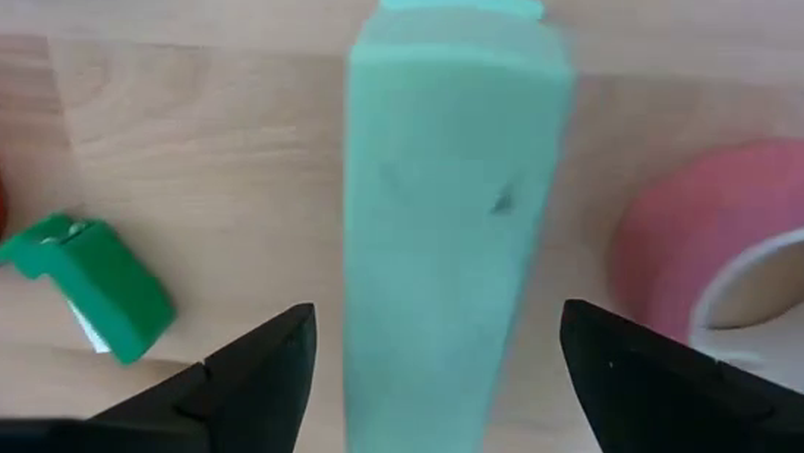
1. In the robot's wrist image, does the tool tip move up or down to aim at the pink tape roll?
up
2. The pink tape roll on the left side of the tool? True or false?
false
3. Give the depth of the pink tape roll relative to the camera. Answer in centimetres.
8.7 cm
